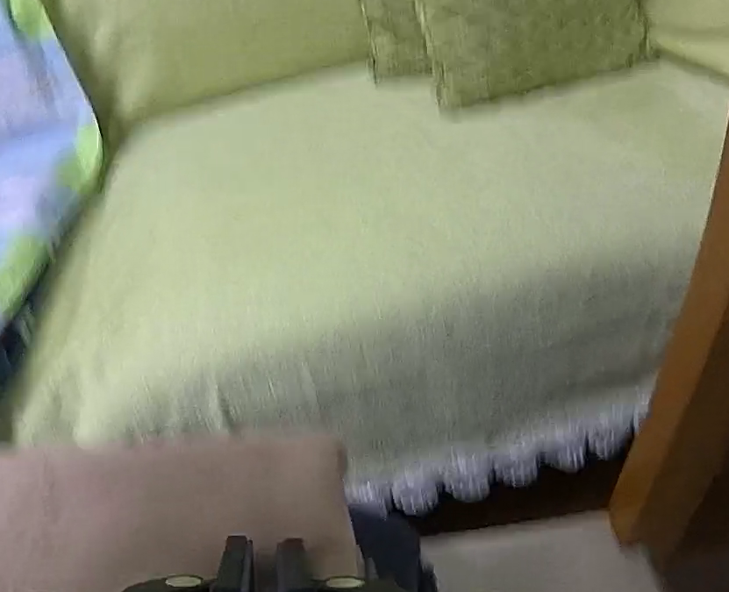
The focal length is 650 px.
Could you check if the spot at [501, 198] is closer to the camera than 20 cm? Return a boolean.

false

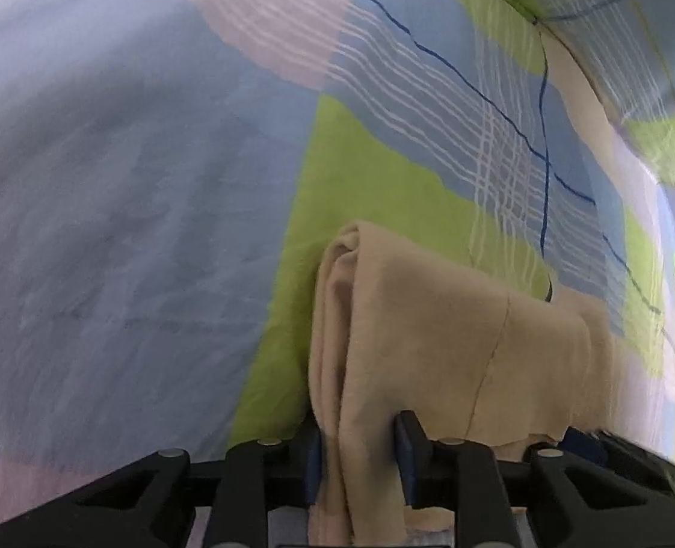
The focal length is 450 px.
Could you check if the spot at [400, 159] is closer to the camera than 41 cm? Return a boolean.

true

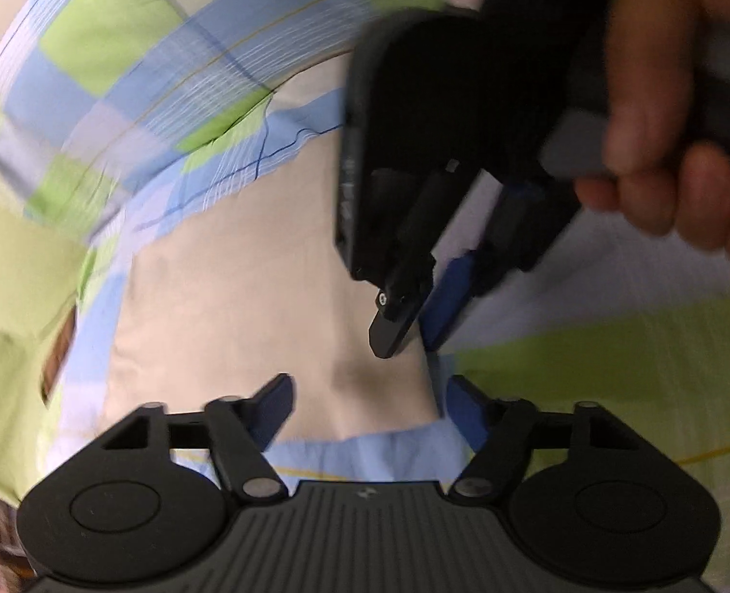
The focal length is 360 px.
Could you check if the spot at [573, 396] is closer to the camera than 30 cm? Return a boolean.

true

